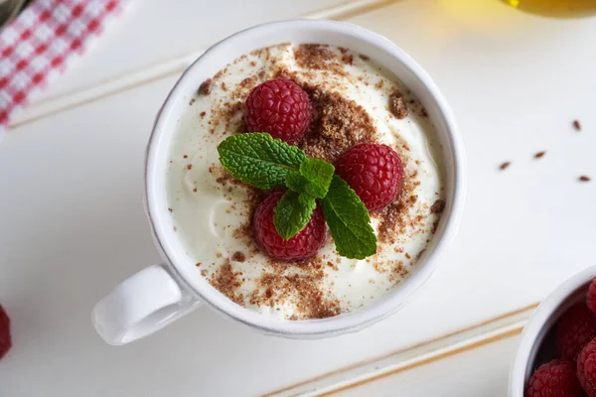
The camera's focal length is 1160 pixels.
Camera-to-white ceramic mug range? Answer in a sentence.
The white ceramic mug has a depth from the camera of 343 millimeters.
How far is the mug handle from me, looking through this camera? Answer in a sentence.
Looking through the camera, the mug handle is about 334 millimeters away.
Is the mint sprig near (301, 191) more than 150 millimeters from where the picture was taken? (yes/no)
yes
